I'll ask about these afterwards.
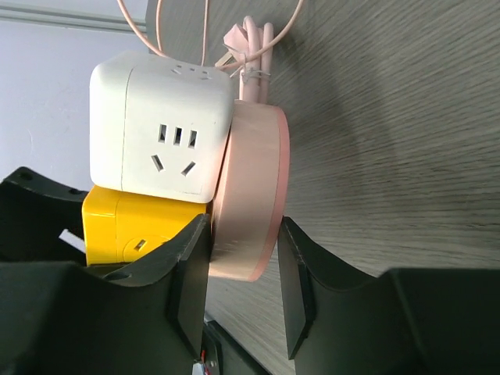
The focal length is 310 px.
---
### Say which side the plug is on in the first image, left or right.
left

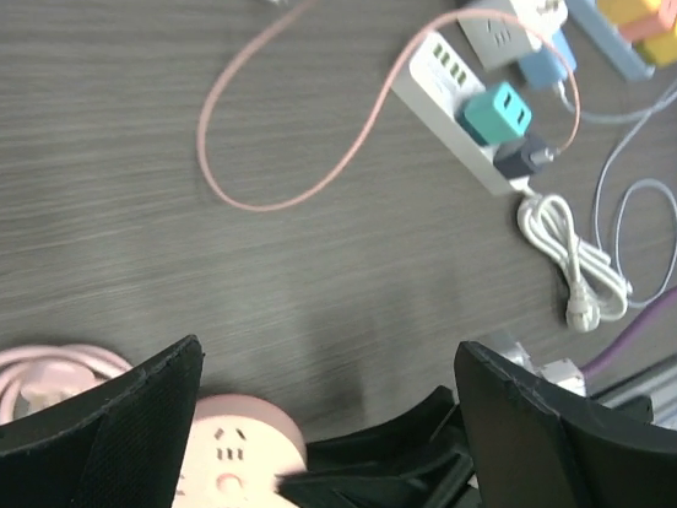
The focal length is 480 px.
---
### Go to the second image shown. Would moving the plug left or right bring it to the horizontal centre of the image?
left

